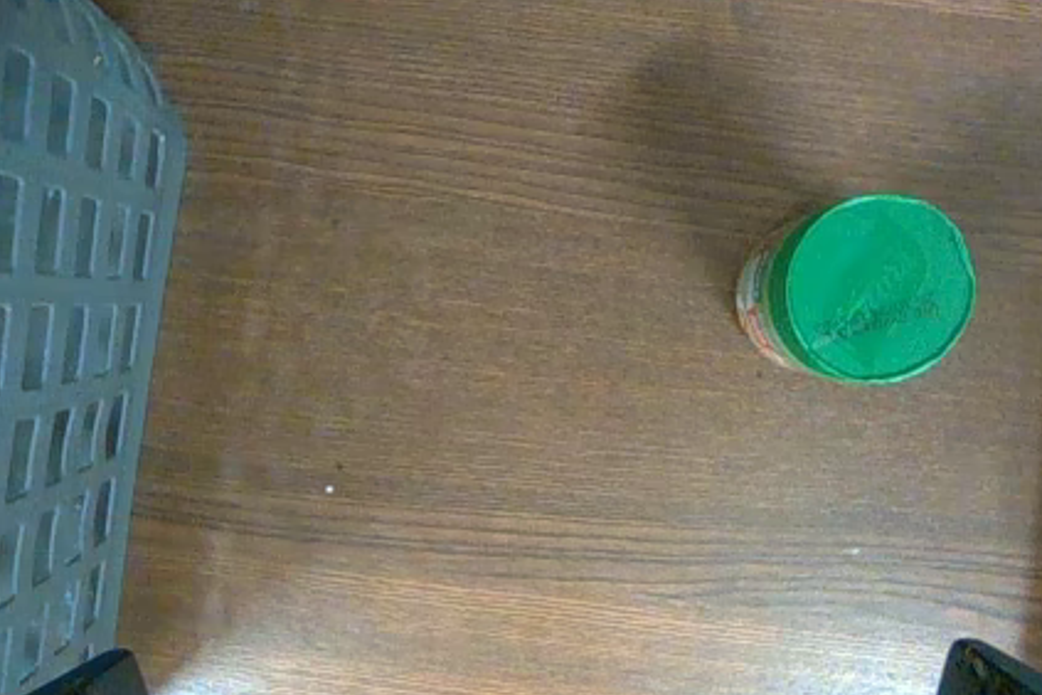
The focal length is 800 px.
Prompt: Let me know the depth of the green lid at x=873, y=272. Measure in millimeters. Roughly is fine. Return JSON.
Response: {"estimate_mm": 277}

Prompt: Is the green lid at x=873, y=272 small enough across to fit a 200mm opening? Return JSON.
Response: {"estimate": true}

